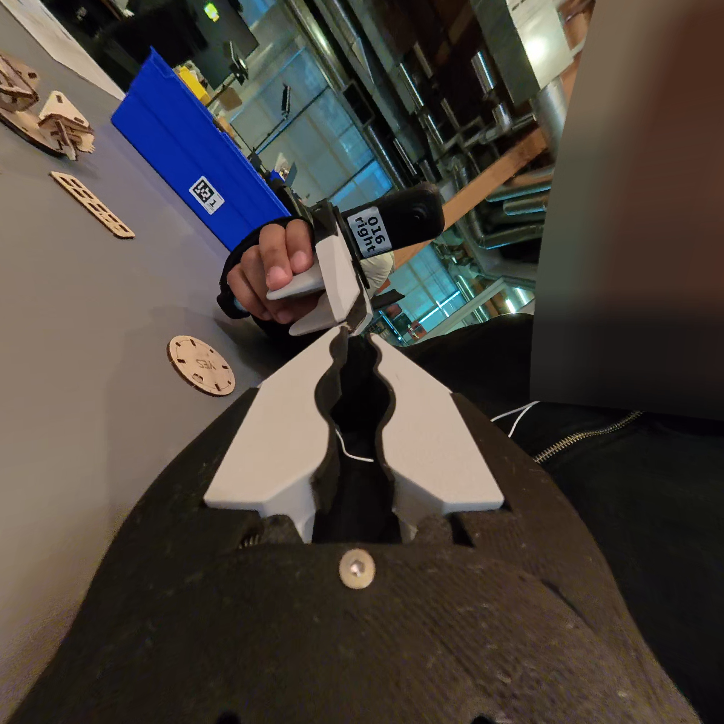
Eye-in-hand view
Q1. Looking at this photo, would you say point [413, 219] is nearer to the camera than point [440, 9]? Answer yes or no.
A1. yes

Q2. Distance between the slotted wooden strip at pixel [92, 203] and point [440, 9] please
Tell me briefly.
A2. That's roughly 450.2 cm.

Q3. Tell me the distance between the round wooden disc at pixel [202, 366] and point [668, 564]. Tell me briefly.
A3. ~31.2 cm

